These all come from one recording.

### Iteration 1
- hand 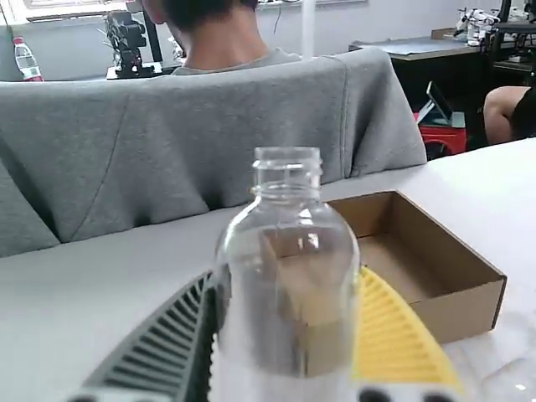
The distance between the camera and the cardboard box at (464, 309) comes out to 274mm.

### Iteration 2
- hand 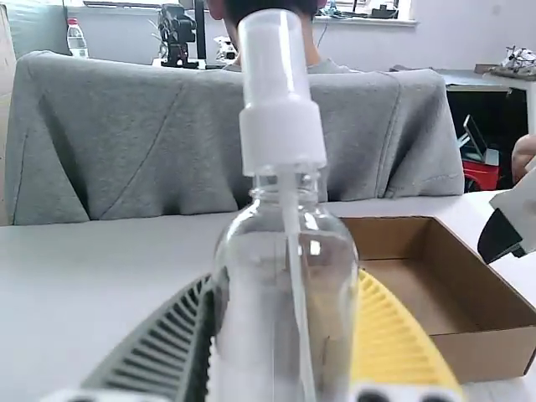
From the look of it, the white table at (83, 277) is 368mm from the camera.
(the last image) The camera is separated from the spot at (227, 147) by 435mm.

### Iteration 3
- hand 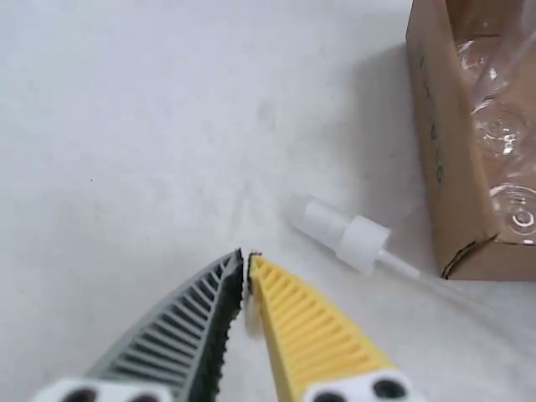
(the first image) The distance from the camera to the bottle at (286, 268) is 101mm.
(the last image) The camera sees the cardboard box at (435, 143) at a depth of 176mm.
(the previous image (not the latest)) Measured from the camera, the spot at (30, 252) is 405mm away.
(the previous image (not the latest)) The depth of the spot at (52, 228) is 451mm.
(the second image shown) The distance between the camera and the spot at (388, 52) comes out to 2083mm.
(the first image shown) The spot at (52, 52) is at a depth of 1753mm.
